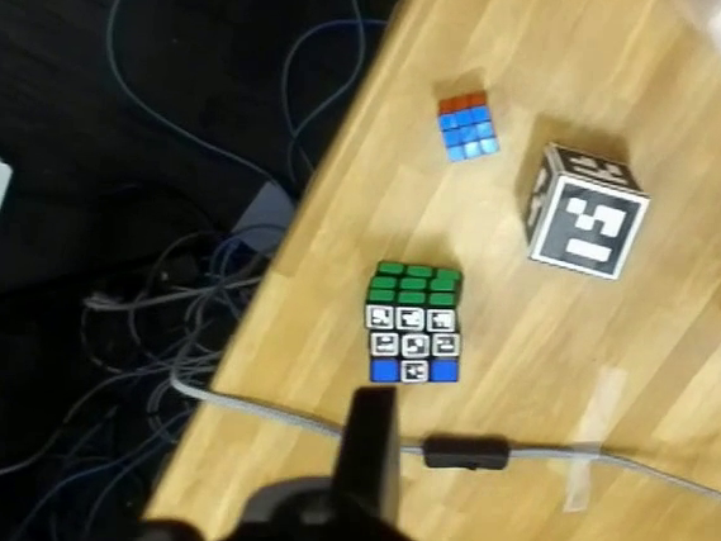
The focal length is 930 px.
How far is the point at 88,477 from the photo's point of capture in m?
1.562

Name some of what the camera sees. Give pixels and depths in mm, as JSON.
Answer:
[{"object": "switch", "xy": [466, 452], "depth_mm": 646}]

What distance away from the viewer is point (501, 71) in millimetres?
547

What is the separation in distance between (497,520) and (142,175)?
2.760 ft

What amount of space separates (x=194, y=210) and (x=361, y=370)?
0.770 metres

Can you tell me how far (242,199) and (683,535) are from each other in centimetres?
83.6

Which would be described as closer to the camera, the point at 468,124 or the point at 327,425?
the point at 468,124

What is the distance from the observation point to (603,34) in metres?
0.532

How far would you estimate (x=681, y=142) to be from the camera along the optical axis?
557 millimetres

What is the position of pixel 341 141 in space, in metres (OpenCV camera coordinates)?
(-0.010, -0.079, 0.578)

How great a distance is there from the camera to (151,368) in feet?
4.611

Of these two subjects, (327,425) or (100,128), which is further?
(100,128)

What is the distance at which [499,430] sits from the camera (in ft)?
2.157

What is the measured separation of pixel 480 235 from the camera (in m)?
0.595

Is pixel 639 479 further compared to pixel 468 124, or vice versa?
pixel 639 479

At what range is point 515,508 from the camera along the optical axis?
2.256ft

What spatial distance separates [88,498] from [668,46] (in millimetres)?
1319

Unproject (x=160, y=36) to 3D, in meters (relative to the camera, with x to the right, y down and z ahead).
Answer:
(-0.258, -0.307, 1.282)
